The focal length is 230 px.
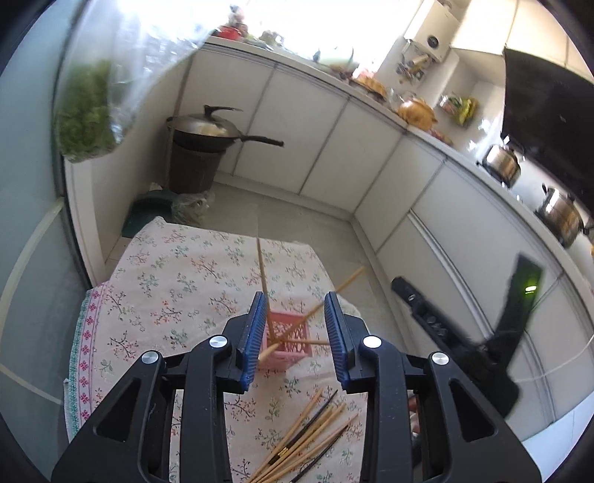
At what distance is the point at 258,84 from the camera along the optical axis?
892mm

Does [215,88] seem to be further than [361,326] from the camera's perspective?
Yes

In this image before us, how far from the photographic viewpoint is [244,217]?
1.13 metres

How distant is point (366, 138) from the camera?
3.778ft

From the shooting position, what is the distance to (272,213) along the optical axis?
1274 millimetres

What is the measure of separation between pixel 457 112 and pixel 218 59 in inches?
62.24

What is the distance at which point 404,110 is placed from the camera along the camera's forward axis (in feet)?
3.44

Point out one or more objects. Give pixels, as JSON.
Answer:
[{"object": "basket", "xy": [286, 347]}]

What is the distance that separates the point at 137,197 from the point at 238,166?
0.58 metres

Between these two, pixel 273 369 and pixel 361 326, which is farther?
pixel 273 369

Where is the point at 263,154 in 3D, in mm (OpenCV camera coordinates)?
(-181, -471, 1156)

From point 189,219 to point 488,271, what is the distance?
3.641ft

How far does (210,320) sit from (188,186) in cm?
73.2

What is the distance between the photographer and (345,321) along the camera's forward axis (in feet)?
0.32

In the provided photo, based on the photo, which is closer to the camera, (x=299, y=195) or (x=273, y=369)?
(x=273, y=369)

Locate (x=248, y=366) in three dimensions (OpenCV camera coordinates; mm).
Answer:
(-18, 46, 75)

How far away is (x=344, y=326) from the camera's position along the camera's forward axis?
0.09 m

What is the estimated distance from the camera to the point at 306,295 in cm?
53.3
